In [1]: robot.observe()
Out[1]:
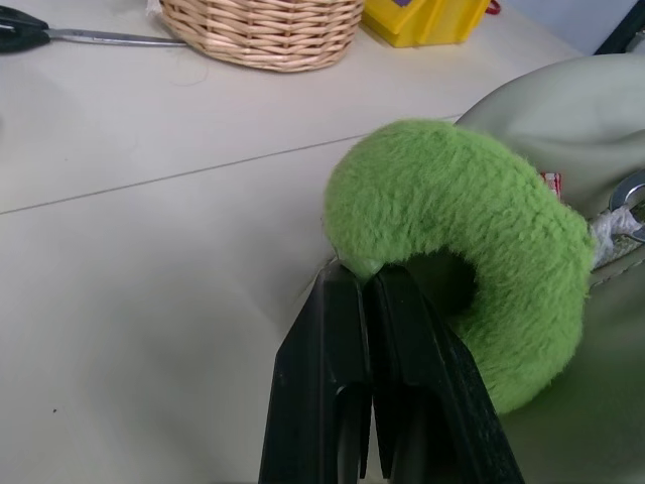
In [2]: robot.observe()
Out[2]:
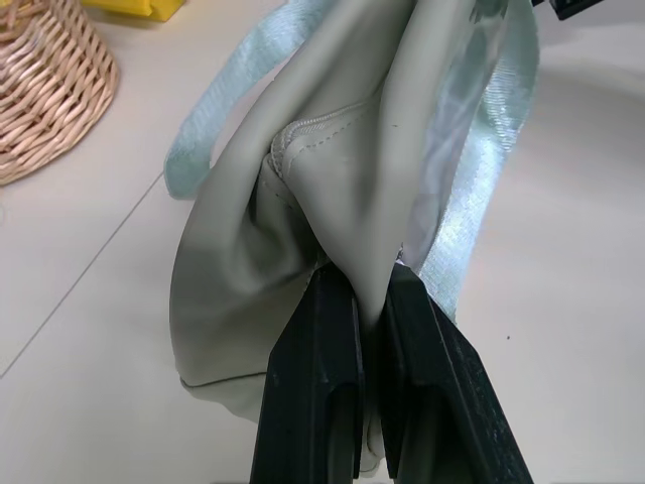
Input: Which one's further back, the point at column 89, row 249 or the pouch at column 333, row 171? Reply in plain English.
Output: The point at column 89, row 249 lies farther out.
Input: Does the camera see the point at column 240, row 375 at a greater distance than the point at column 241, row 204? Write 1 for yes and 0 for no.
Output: 1
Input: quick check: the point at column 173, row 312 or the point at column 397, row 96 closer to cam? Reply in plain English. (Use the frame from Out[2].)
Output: Pretty sure it's the point at column 397, row 96.
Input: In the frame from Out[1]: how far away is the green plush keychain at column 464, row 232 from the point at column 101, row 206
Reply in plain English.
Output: They're about 207 millimeters apart.
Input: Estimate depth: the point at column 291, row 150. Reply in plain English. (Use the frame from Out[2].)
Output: I'd estimate 79 millimeters.
